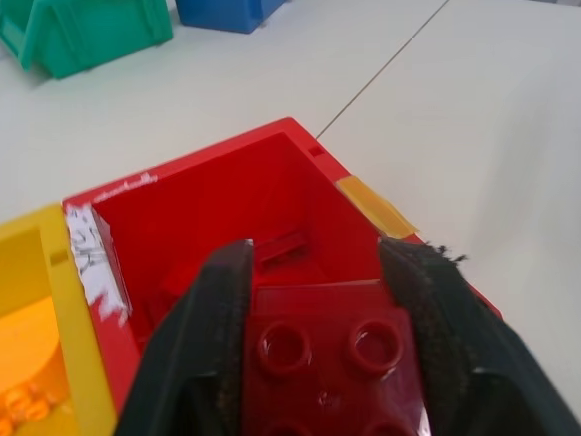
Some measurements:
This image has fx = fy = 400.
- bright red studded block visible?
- yes
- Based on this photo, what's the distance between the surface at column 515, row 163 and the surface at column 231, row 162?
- approximately 20.9cm
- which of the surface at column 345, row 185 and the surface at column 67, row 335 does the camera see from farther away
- the surface at column 345, row 185
